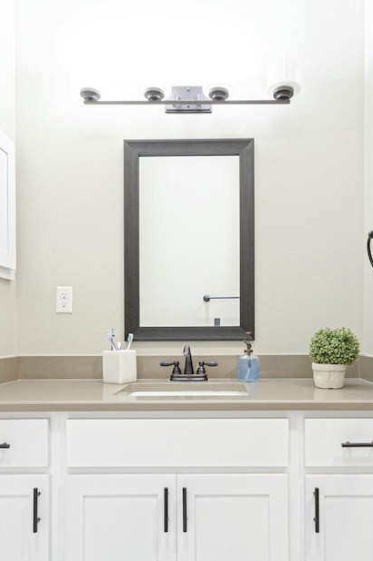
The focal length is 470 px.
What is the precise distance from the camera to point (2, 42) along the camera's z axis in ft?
6.40

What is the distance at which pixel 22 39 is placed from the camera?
6.79 ft

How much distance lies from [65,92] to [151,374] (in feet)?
4.03

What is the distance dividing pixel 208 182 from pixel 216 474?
3.82 feet

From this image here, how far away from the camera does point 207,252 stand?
6.46 feet

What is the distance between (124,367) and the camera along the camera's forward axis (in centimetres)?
181

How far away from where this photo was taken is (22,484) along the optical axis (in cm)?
135

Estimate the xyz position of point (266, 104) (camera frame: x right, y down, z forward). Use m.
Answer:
(0.32, -0.71, 2.00)

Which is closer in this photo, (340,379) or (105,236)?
(340,379)

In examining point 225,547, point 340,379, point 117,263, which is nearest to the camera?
point 225,547

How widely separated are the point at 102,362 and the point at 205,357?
43 centimetres

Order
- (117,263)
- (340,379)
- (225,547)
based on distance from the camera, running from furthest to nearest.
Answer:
(117,263)
(340,379)
(225,547)

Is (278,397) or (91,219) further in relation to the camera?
(91,219)

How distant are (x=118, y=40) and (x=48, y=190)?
2.24 ft

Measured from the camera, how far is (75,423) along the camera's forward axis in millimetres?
1374

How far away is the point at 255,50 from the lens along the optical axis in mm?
2062

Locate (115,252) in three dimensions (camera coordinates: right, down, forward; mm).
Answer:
(-299, -112, 1993)

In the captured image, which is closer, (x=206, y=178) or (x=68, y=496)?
(x=68, y=496)

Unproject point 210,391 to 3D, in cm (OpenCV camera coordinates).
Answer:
(9, 42, 178)

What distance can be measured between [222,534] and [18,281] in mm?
1284

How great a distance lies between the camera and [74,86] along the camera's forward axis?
79.5 inches

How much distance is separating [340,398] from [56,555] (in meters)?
0.98

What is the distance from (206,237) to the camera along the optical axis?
198 centimetres
